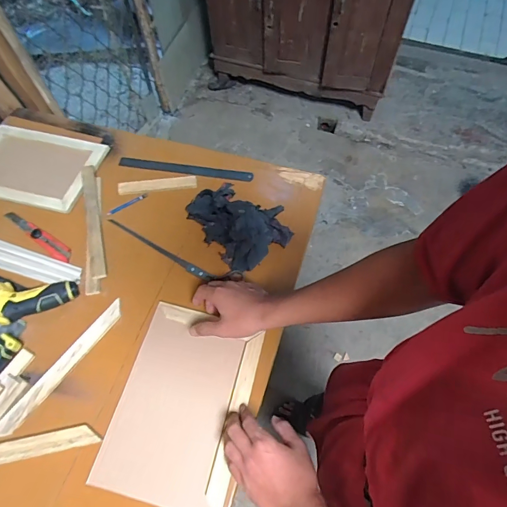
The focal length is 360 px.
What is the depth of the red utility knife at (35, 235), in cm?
75.3
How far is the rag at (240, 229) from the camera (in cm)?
75.2
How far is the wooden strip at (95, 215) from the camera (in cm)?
77.9
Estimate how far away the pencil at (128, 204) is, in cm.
80.8
